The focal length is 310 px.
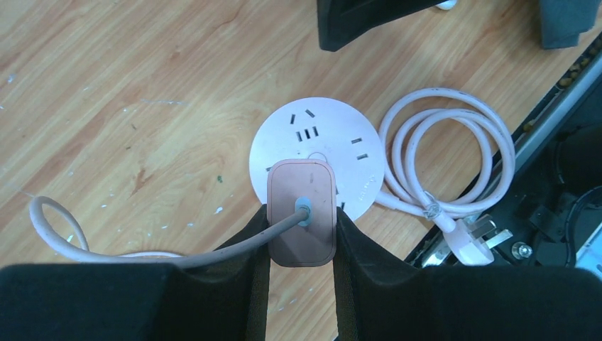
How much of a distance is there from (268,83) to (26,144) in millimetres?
213

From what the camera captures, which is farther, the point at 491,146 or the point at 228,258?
the point at 491,146

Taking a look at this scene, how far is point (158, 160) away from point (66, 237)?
3.84 inches

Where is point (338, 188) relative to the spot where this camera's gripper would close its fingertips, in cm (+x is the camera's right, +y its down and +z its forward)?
(2.4, -0.8, 7.6)

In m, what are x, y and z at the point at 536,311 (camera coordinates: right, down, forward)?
(0.024, 0.014, 0.031)

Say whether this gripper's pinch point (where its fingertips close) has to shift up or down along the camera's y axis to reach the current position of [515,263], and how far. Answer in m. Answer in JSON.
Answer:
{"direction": "down", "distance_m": 0.052}

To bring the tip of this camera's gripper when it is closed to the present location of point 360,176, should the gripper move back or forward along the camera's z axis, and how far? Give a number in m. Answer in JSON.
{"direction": "forward", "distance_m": 0.075}

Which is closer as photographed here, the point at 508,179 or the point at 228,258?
the point at 228,258

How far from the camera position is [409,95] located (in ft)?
0.841

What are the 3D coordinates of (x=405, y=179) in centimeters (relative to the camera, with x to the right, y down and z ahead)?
(7.8, 0.4, 24.2)

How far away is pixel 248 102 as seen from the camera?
26.2 centimetres

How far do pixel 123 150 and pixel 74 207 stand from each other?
2.42 inches

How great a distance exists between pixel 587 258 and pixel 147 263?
0.325 m

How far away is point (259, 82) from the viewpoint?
0.264 meters

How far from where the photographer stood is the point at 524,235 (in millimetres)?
242

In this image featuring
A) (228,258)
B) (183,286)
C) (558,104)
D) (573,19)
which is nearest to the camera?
(183,286)

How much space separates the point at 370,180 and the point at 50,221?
10.30 inches

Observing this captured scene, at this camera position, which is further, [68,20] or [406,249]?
[68,20]

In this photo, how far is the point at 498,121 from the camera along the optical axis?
0.250m

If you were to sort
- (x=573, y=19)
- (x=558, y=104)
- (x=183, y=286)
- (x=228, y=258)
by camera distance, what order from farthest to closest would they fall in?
(x=558, y=104) → (x=573, y=19) → (x=228, y=258) → (x=183, y=286)

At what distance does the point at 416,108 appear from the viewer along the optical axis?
261 millimetres

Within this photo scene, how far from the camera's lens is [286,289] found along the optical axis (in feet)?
0.798

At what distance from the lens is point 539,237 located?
9.47 inches

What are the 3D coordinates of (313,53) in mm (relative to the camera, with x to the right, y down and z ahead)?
(6, -105, 267)

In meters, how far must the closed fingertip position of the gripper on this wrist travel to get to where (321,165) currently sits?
0.036

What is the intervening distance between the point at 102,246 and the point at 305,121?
0.194 m

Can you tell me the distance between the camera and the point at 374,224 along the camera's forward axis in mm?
249
